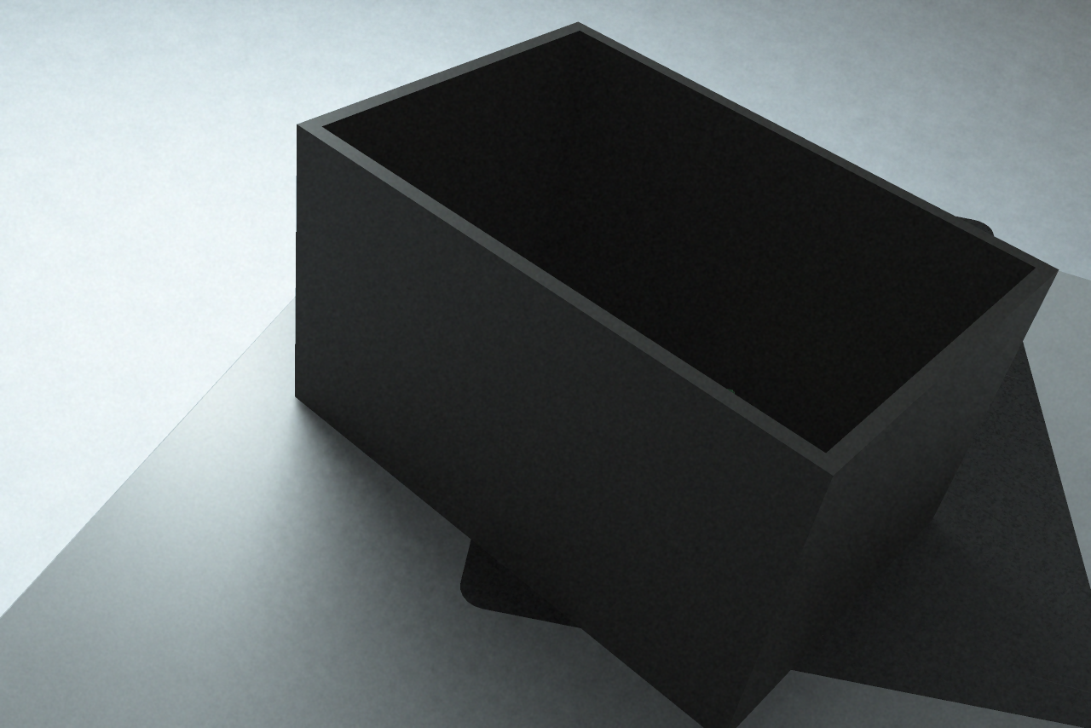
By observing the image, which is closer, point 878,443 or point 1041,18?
point 878,443

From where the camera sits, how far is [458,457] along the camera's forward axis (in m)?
0.76

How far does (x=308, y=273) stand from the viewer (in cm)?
78.6

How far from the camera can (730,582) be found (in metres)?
0.64

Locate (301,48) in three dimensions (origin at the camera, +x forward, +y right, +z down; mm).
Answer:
(2582, -518, -670)

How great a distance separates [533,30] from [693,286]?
2.03 meters

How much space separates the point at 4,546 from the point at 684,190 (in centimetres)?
104.6

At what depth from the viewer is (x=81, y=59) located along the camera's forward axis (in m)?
2.42

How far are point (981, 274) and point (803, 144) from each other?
141 millimetres

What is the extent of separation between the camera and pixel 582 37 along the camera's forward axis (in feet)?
2.88

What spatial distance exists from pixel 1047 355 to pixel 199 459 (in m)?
0.70

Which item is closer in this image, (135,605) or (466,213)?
(135,605)

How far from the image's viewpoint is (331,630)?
0.72 meters

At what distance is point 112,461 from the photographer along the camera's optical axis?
1.63 m

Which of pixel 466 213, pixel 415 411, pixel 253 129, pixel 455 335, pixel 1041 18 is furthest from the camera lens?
pixel 1041 18

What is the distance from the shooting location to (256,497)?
0.79 metres

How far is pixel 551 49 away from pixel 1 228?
4.663 ft

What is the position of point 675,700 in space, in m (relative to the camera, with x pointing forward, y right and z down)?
(0.712, 0.076, 0.197)

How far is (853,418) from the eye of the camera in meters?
0.86

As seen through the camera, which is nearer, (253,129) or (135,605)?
(135,605)

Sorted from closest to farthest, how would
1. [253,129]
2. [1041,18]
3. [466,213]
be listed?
1. [466,213]
2. [253,129]
3. [1041,18]

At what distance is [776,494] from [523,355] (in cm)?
16.5

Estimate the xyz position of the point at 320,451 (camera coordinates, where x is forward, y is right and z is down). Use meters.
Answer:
(0.830, -0.154, 0.060)
